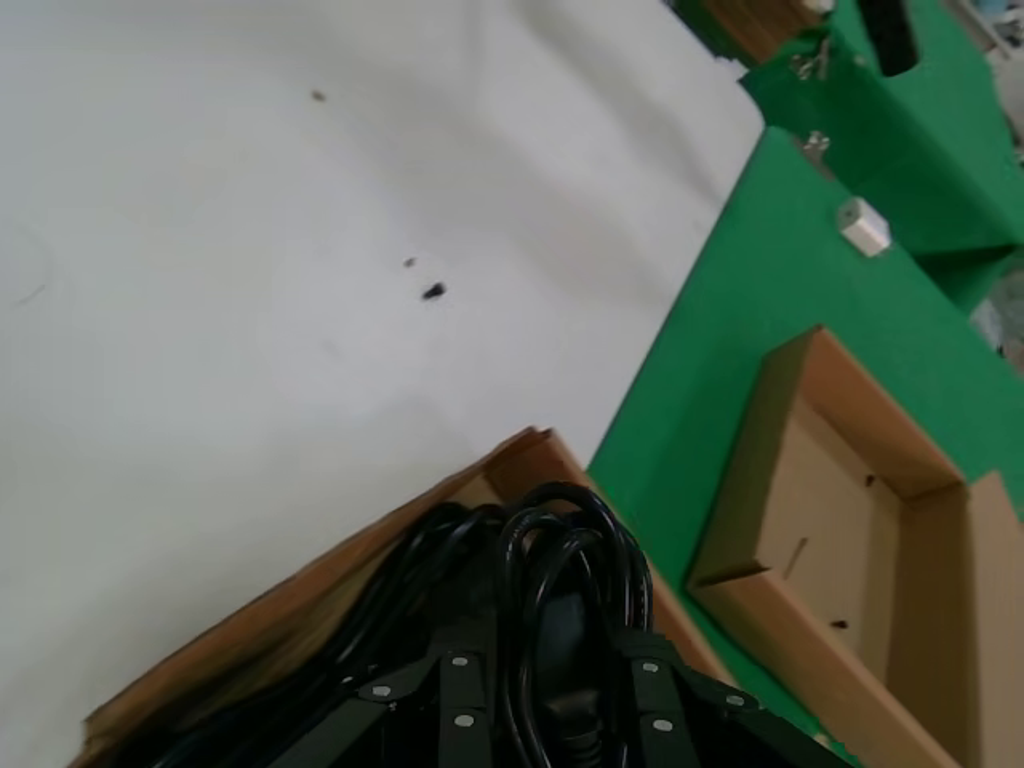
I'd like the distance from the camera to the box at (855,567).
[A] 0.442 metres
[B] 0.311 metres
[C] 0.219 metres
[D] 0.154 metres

A

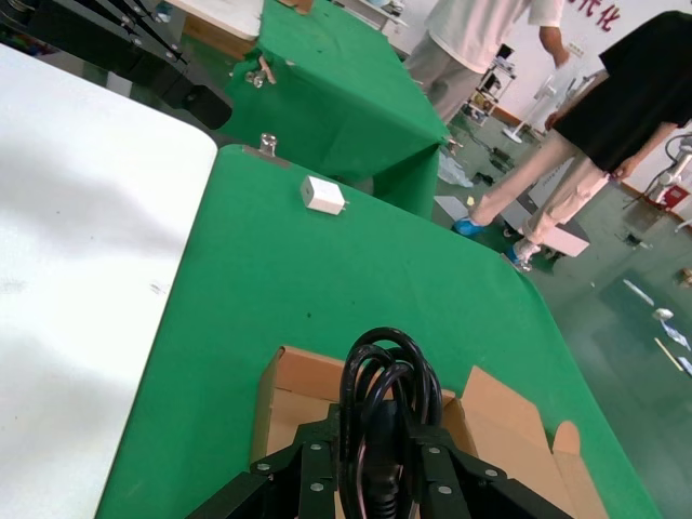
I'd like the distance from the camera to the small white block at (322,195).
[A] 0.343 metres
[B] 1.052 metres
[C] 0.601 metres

C

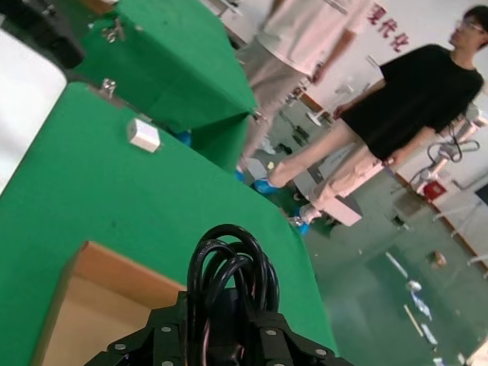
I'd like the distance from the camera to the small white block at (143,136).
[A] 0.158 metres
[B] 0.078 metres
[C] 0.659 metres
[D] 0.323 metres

C

